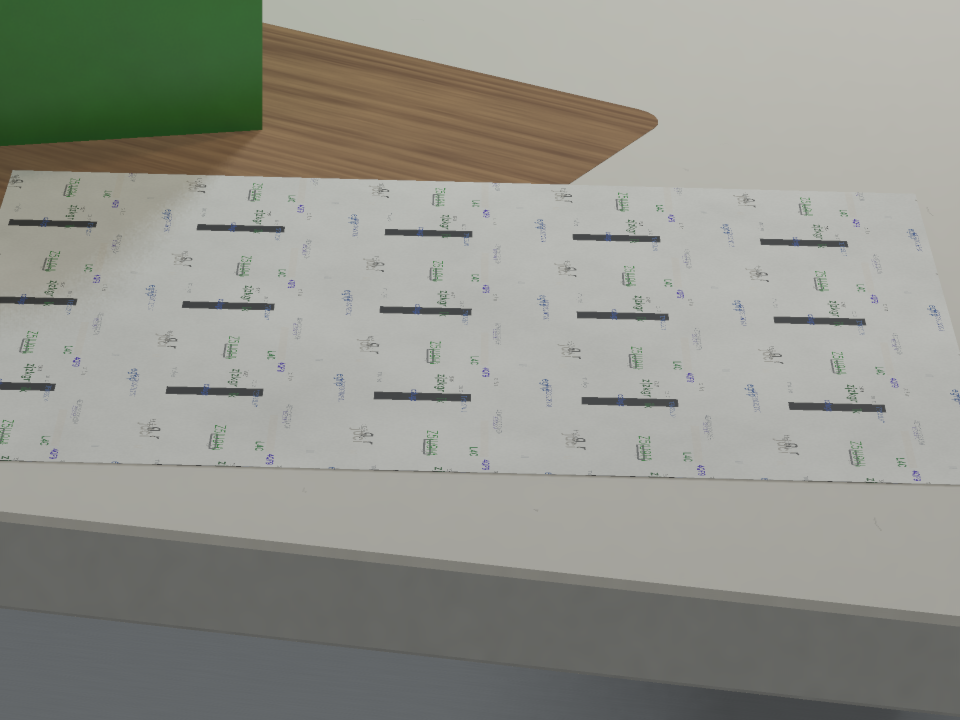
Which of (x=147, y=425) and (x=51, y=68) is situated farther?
(x=51, y=68)

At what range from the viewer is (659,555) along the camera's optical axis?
3.095 feet

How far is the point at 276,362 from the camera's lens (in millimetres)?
1044

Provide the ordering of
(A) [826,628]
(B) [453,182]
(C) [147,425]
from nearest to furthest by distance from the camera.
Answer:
(A) [826,628] < (C) [147,425] < (B) [453,182]

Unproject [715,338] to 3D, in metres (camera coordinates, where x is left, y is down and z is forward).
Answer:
(-0.070, -0.006, 1.067)

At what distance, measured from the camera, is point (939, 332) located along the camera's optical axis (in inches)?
42.35

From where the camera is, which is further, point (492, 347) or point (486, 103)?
point (486, 103)

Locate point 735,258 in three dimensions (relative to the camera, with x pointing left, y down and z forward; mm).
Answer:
(-80, -32, 1122)

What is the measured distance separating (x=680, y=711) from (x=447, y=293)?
1.492 metres

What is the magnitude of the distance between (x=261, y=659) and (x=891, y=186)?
147.7 cm

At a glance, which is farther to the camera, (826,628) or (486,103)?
(486,103)

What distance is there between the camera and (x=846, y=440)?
100.8 centimetres

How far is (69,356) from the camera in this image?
1.044 metres

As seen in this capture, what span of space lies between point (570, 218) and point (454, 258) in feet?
0.166

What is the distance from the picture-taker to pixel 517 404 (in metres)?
1.023

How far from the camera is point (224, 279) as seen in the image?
43.18 inches

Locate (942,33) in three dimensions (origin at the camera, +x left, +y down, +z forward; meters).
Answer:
(-0.171, -0.121, 1.318)

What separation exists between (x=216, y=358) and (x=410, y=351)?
57 mm

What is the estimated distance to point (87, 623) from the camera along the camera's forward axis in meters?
2.643

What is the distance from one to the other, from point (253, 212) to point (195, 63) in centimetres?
7.6

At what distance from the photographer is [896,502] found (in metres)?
0.975

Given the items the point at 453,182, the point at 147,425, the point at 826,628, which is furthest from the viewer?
the point at 453,182

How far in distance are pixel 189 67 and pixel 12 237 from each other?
107 mm
